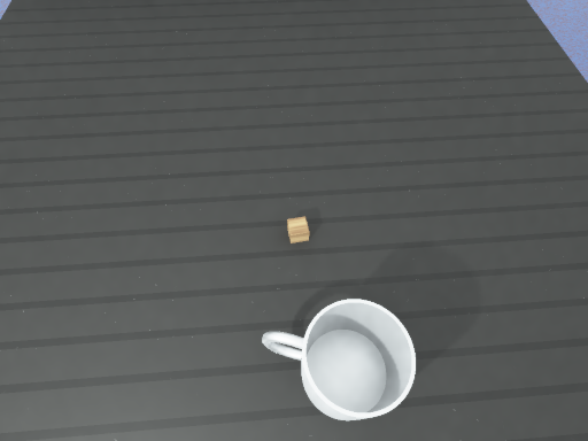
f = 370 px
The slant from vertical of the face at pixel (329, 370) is 90°.
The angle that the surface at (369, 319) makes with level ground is 89°.
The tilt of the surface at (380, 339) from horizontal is 89°.
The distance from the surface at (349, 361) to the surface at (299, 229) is 6 inches.
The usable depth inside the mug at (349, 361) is 3 inches.
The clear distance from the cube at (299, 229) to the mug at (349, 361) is 5 inches.
